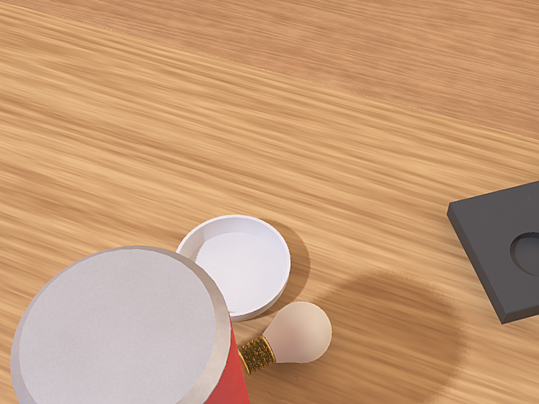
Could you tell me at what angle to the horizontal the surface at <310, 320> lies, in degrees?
18

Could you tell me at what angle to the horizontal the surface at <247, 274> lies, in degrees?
0

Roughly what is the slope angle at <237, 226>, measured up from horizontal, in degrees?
75

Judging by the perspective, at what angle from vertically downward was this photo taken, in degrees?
36

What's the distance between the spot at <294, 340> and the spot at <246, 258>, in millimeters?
65

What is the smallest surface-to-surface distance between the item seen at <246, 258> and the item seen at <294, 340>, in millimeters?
8

